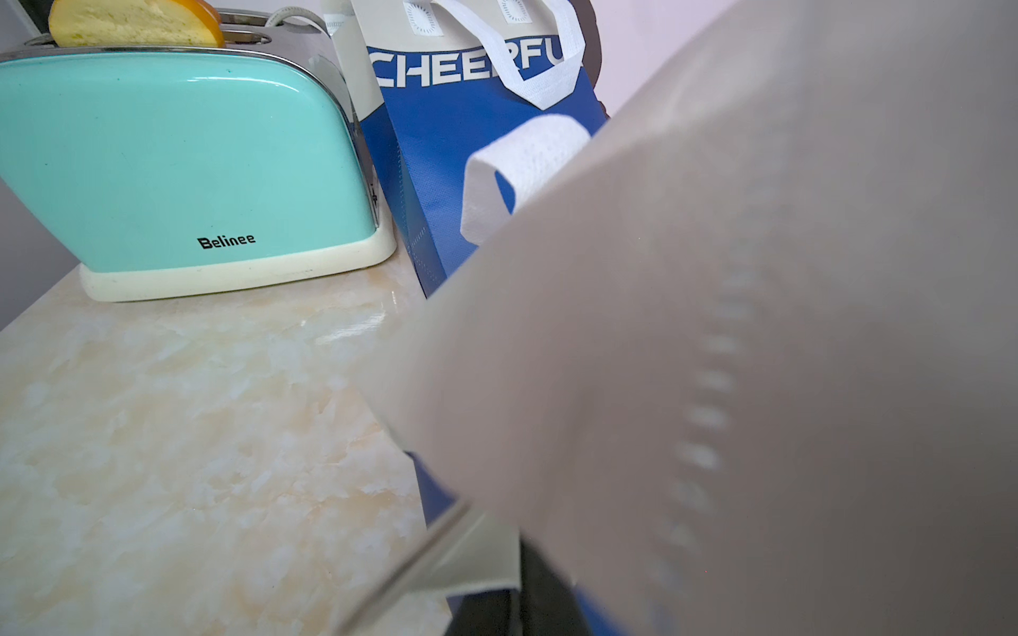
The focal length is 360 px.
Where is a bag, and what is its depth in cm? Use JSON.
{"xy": [475, 64], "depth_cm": 27.5}
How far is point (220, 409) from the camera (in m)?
0.277
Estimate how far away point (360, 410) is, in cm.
28.3
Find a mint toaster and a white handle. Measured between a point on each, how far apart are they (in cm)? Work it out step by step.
Mint toaster: at (189, 162), depth ≈ 27.5 cm
White handle: at (549, 87), depth ≈ 28.7 cm
Difference in the image plane ≈ 28.6 cm
Depth difference = 28.7 - 27.5 = 1.2 cm
Total distance = √(difference in the image plane² + depth difference²) = √(28.6² + 1.2²) = 28.6 cm
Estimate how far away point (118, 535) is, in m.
0.221
